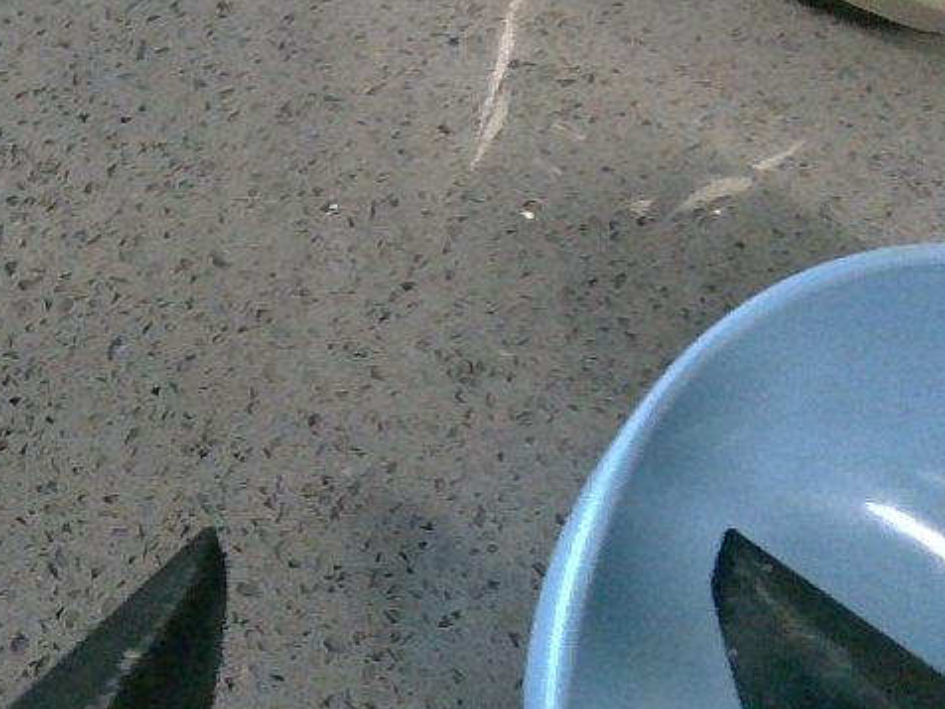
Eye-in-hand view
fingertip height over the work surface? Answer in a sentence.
The tips are 1.5 inches up.
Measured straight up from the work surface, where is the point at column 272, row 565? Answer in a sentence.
It's 0.0 inches up.
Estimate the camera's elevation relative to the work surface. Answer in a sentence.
The camera is at 5.5 inches.
